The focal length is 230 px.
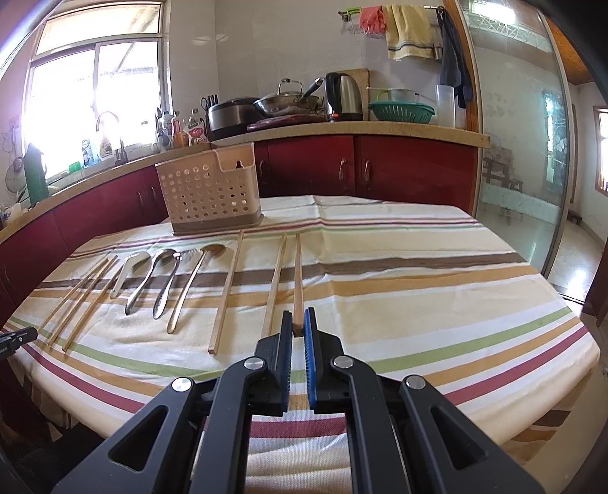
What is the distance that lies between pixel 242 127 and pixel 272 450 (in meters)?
1.285

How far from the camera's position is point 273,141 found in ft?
2.642

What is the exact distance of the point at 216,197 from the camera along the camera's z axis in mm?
379

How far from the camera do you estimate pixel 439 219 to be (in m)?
0.381

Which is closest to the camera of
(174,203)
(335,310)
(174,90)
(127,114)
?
(335,310)

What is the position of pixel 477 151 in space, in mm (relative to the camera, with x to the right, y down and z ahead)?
(510, -307, 455)

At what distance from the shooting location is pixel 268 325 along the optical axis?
197mm

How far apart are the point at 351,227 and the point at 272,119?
0.825 metres

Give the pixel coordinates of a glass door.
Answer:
[528,152]

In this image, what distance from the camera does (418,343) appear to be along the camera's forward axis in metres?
0.162

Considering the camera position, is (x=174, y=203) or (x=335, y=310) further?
(x=174, y=203)

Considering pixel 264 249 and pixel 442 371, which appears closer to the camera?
pixel 442 371

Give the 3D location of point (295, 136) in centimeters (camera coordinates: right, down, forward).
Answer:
(-0.4, -43.7, 74.4)

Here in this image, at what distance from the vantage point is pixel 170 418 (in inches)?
1.93

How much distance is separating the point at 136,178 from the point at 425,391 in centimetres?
102.5

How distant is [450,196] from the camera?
1.860 feet

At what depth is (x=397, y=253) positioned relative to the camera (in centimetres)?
28.5

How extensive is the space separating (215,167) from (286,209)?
17.8cm
